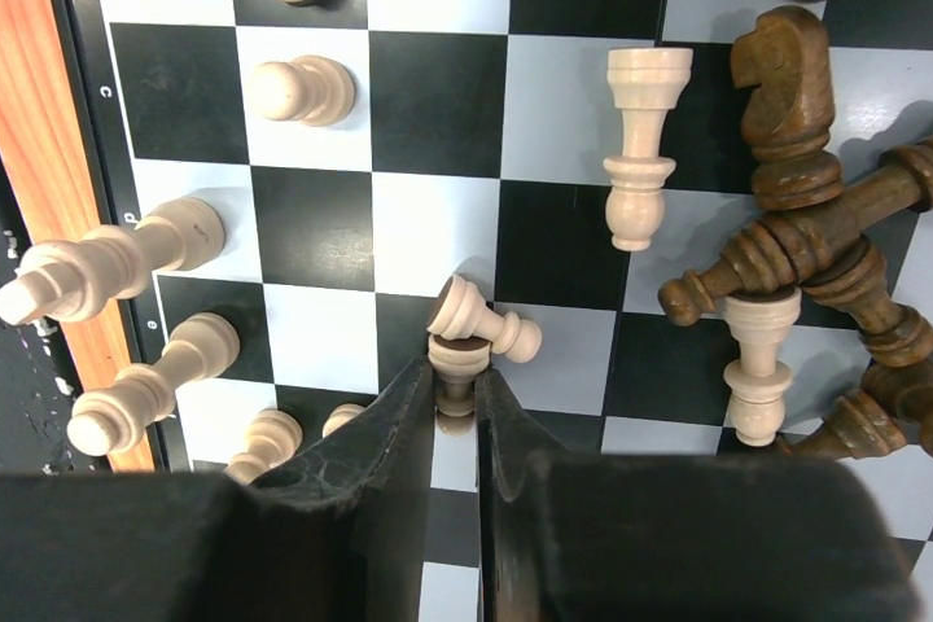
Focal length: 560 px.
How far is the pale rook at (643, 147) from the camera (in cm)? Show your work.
Actual size ≈ 4.2 cm
Edges: (636, 252), (650, 48)
Size in the image = √((650 - 636)² + (252 - 48)²) = 204 px
Depth = focal length × actual size / size in the image = 560 × 4.2 / 204 = 11.5 cm
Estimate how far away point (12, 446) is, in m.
0.21
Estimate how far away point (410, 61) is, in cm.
12.6
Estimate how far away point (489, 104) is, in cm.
12.8
